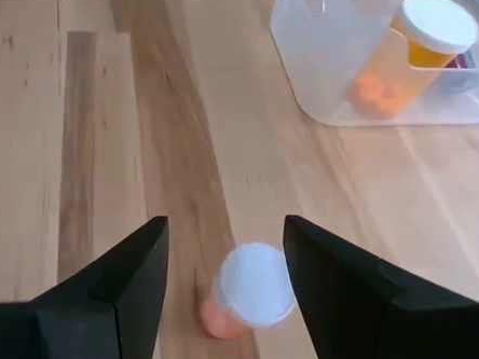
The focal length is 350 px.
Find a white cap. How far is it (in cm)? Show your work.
Position in the image: (254, 291)
Endpoints: (243, 245), (262, 326)
Apparent size = √((262 - 243)² + (326 - 245)²) = 83 px
Real size ≈ 2.5 cm
Distance from the camera = focal length × real size / apparent size = 350 × 2.5 / 83 = 10.5 cm
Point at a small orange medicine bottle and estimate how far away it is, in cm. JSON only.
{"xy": [434, 33], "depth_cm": 18.6}
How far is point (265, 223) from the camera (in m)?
0.19
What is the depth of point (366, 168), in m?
0.22
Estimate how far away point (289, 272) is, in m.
0.10
